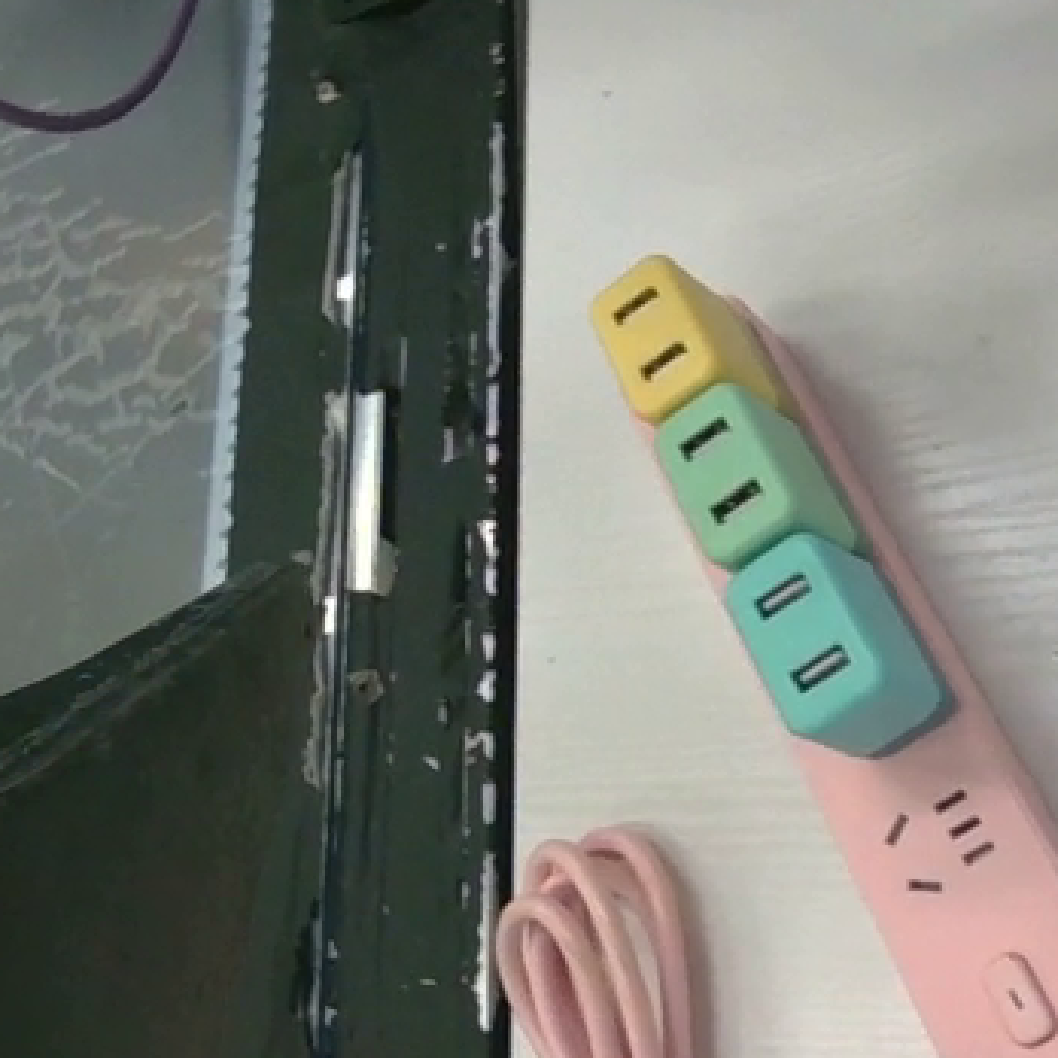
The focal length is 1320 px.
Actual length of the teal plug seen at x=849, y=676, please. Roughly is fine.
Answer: 51 millimetres
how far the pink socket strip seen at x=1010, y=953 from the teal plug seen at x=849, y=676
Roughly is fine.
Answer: 73 millimetres
